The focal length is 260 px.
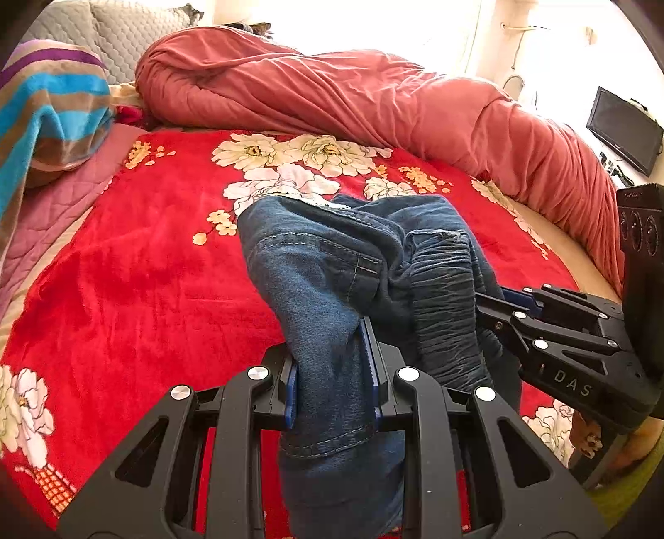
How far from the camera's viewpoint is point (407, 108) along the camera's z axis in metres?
0.480

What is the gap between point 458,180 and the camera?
19.97 inches

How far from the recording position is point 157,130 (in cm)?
46.3

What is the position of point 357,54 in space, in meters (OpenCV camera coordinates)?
(0.070, -0.569, 0.517)

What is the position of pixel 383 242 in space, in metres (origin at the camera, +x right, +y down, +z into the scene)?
(0.028, -0.012, 0.136)

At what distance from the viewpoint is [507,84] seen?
196.8cm

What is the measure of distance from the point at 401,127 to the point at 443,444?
1.902 feet

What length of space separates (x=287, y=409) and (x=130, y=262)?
0.238m

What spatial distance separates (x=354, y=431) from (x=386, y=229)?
105mm

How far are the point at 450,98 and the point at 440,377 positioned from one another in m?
0.657

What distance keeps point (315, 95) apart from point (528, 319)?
54.3cm

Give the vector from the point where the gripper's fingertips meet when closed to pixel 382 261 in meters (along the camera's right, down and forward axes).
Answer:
(0.027, -0.037, 0.001)

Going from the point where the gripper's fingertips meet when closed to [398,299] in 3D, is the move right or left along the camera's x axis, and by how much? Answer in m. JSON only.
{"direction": "right", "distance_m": 0.035}

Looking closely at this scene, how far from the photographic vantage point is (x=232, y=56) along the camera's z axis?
45.3 centimetres

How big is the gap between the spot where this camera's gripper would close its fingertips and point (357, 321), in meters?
0.024

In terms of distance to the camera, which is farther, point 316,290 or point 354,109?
point 354,109

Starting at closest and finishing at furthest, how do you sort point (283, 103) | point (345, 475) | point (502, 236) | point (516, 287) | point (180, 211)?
point (345, 475)
point (180, 211)
point (516, 287)
point (502, 236)
point (283, 103)

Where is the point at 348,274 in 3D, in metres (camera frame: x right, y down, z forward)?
(0.008, 0.005, 0.124)

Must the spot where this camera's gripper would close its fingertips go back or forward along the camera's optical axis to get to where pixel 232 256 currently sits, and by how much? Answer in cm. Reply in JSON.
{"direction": "forward", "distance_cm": 11.1}

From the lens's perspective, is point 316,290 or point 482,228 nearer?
point 316,290

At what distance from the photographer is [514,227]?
426mm

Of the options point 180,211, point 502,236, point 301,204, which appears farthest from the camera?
point 502,236

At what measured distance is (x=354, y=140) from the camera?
507 mm

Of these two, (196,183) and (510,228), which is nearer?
(196,183)

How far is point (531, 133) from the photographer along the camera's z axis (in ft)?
1.511

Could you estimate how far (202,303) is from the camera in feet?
0.653

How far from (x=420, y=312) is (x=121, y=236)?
0.298 meters
